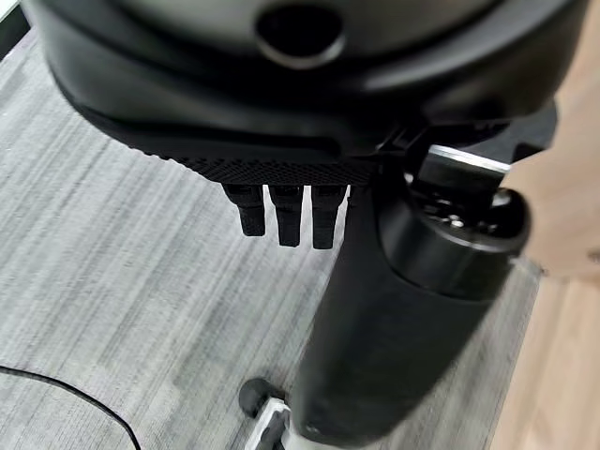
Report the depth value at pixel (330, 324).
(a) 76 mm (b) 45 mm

a

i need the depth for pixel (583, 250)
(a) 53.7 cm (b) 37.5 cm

b

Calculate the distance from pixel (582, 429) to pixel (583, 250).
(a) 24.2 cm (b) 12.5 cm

a

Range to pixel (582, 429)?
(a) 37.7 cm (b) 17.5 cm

a

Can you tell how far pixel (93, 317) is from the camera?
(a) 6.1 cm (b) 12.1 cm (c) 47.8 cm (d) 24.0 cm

c

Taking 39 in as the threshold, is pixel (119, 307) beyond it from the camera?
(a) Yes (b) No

b

